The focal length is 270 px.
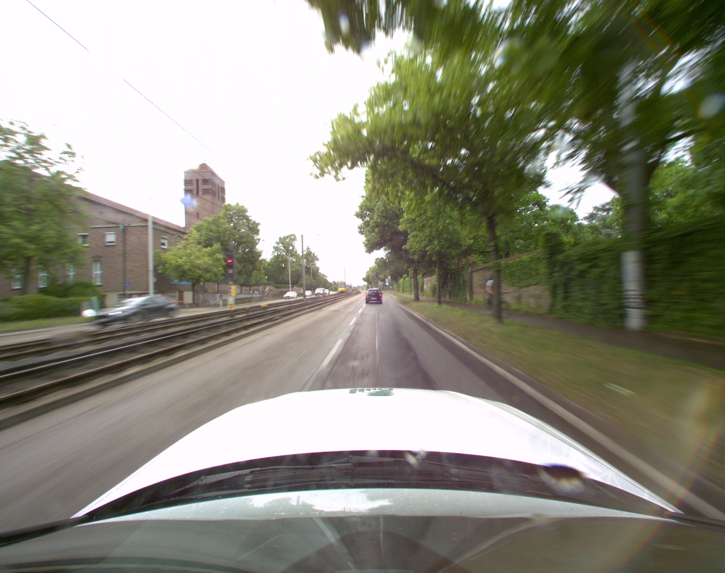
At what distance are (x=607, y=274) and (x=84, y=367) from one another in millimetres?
13384

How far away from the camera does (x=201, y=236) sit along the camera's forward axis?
134ft

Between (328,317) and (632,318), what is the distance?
11.1m

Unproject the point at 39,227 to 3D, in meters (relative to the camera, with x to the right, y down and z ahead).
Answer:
(-23.36, -4.04, 19.33)

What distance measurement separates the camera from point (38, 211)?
2147cm

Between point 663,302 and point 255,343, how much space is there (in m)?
10.3

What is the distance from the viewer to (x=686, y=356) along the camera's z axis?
14.2 feet

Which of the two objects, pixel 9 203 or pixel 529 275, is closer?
pixel 529 275

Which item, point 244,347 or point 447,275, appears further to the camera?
point 447,275

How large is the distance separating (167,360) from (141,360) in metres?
1.05

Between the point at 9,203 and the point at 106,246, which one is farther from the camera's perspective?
the point at 106,246

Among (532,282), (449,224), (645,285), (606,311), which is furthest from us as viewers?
(449,224)

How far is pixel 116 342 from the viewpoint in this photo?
7.96 meters

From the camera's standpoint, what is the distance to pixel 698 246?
5844mm

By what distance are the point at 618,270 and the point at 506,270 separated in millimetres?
6258

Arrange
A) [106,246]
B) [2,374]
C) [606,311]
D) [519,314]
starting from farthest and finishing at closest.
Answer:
[106,246], [519,314], [606,311], [2,374]

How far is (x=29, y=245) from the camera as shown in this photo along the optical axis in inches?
733

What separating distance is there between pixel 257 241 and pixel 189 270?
52.1ft

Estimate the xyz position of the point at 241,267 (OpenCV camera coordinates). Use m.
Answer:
(-21.02, -2.94, 45.34)

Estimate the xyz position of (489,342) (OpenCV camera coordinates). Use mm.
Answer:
(2787, 1311, 6230)

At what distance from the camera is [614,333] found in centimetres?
670

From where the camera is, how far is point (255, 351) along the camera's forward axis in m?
6.56

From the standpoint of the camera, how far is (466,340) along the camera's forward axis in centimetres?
682
